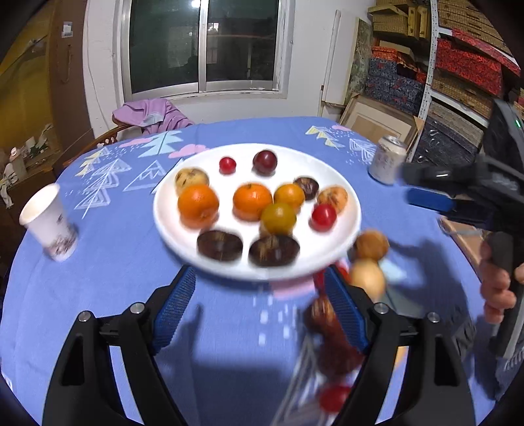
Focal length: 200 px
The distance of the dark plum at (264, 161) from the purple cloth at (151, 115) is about eight hundred seventy-four millimetres.
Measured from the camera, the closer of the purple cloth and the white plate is the white plate.
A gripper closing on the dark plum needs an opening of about thirty-six millimetres.
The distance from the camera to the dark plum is two hundred ninety-one millimetres.
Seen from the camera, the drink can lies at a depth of three hundred sixteen millimetres.
